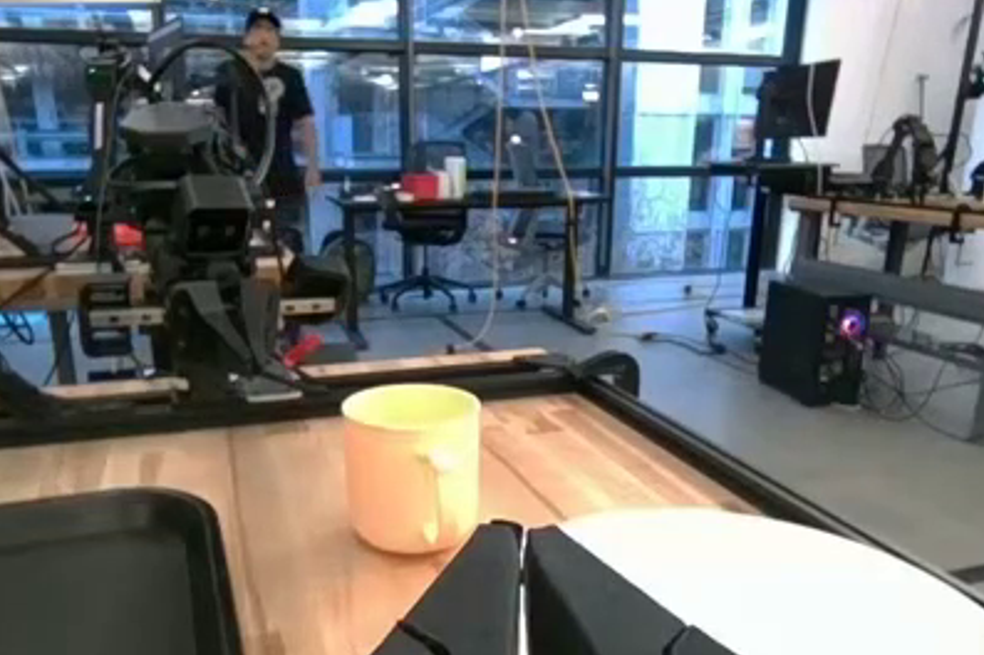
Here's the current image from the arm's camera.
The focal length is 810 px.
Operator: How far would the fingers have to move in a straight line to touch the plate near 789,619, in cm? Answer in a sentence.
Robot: Right now, the plate near 789,619 is 37.7 centimetres from the gripper tips.
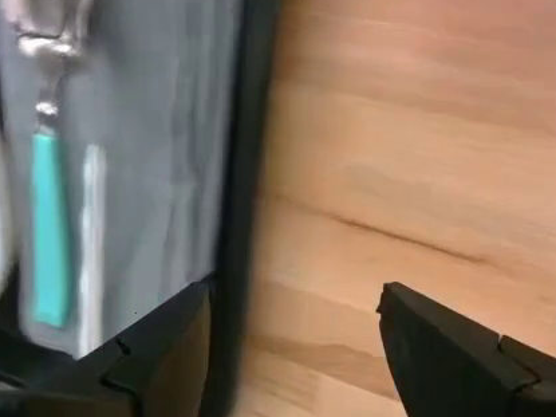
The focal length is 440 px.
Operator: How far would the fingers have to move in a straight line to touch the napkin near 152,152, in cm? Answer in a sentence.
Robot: Right now, the napkin near 152,152 is 11.5 centimetres from the gripper tips.
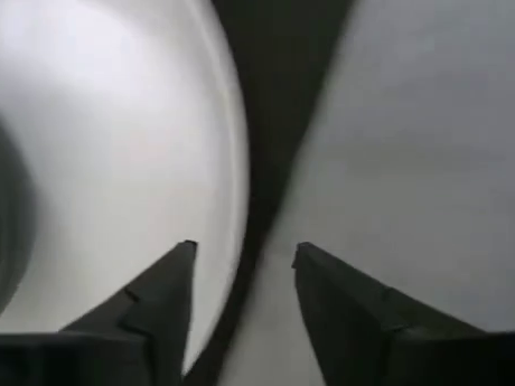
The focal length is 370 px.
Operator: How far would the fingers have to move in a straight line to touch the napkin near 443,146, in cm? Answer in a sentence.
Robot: Right now, the napkin near 443,146 is 7.8 centimetres from the gripper tips.
